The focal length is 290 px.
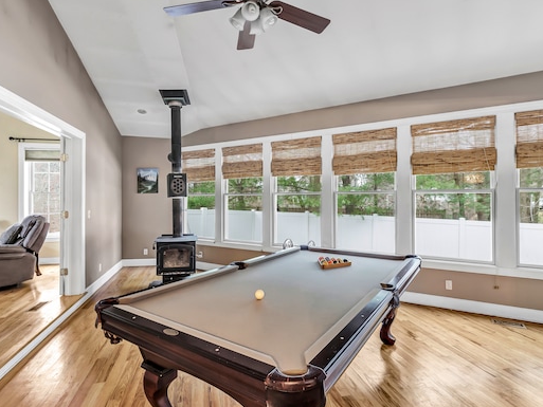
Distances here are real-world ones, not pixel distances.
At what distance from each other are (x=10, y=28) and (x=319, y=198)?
3745 mm

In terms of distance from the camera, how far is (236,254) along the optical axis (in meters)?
5.12

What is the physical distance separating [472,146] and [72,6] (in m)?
4.68

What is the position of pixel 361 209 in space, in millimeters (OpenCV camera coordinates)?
(1291, 90, 4080)

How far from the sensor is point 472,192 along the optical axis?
3.37 metres

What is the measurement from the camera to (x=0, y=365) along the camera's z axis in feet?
7.33

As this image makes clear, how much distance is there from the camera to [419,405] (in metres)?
1.84

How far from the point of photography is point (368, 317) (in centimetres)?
135

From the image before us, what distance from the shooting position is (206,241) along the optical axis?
5.50 meters

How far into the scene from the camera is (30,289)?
4197 mm

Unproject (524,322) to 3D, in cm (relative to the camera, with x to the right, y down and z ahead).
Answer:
(274, 129, 302)

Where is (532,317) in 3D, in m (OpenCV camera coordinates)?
(2.83, 1.23, 3.02)

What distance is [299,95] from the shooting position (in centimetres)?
406

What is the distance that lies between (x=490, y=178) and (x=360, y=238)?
1.72 meters

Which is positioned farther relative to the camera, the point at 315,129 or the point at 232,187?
the point at 232,187

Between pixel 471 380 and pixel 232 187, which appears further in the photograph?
pixel 232 187

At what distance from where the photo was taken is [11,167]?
18.9 feet

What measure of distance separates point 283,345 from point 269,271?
118 centimetres

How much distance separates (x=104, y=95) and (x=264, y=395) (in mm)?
4954

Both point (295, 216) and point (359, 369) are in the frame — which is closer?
point (359, 369)

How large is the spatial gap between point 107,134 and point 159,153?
994 mm

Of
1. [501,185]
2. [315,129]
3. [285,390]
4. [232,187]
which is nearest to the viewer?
[285,390]

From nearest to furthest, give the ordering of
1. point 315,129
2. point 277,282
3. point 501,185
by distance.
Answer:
point 277,282
point 501,185
point 315,129
